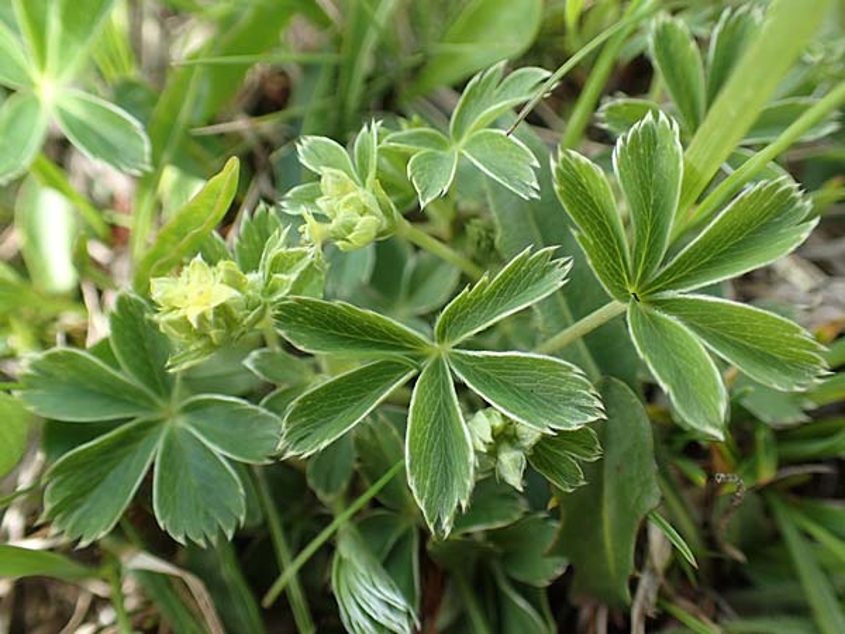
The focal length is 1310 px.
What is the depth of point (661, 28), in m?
0.188
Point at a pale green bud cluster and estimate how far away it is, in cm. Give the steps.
Pixel: (502, 445)
Endpoints: (480, 410), (521, 489)
Apparent size = √((521 - 480)² + (489 - 410)²) = 89 px
Real size ≈ 1.1 cm
Depth = focal length · real size / apparent size = 1310 · 1.1 / 89 = 16.2 cm
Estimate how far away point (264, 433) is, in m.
0.179
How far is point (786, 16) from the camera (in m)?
0.141
